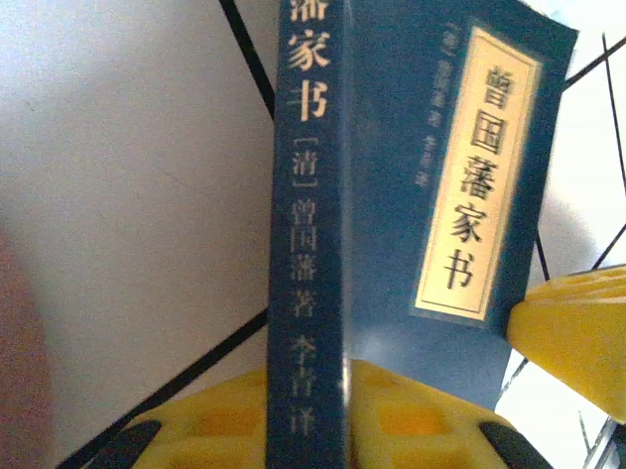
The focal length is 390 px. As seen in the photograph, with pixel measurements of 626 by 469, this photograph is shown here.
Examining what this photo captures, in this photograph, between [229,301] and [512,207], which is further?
[512,207]

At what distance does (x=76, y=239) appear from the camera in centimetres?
7.8

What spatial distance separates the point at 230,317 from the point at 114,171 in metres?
0.043

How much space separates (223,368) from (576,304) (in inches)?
4.00

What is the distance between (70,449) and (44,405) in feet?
0.038

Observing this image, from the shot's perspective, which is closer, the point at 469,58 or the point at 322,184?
the point at 322,184

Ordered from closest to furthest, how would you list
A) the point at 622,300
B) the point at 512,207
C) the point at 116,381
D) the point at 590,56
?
the point at 116,381
the point at 622,300
the point at 512,207
the point at 590,56

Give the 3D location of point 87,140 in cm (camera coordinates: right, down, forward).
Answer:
(-4.5, -1.9, 7.8)

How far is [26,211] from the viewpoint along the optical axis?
0.073 metres

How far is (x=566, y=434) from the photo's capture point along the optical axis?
0.209 metres

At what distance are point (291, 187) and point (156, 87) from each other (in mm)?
44

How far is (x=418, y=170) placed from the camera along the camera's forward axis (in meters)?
0.115

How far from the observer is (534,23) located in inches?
5.21

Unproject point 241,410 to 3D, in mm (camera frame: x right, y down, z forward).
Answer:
(-13, 32, 70)

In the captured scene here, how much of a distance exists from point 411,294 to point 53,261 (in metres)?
0.090

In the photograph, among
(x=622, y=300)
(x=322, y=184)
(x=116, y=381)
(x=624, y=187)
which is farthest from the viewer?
(x=624, y=187)

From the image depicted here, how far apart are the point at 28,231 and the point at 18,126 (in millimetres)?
20

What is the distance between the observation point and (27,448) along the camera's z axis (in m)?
0.075

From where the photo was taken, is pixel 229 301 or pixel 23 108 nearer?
pixel 23 108

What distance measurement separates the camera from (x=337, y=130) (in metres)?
0.064

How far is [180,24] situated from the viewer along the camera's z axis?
3.39 inches

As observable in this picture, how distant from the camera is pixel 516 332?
12.9 centimetres

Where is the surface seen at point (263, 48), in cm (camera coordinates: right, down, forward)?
(-1.2, -4.6, 9.8)
